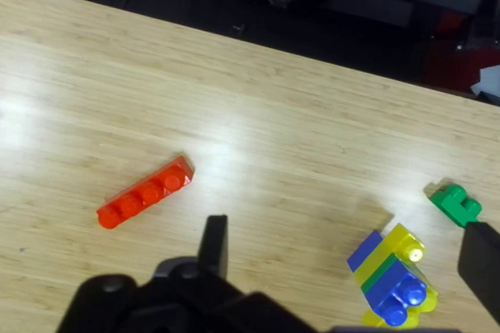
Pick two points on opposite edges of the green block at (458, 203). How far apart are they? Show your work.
Physical size ~ 4.4 cm
Edge pixels: (446, 216), (467, 194)
Size in the image = sqrt((467 - 446)**2 + (216 - 194)**2) = 30 px
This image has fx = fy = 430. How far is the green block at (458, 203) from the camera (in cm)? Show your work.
Distance = focal length * physical size / size in the image = 430 * 4.4 / 30 = 63.1 cm
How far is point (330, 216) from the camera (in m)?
0.626
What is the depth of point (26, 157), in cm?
58.5
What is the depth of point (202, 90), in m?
0.571
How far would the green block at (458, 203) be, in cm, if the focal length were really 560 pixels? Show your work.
Distance = focal length * physical size / size in the image = 560 * 4.4 / 30 = 82.1 cm
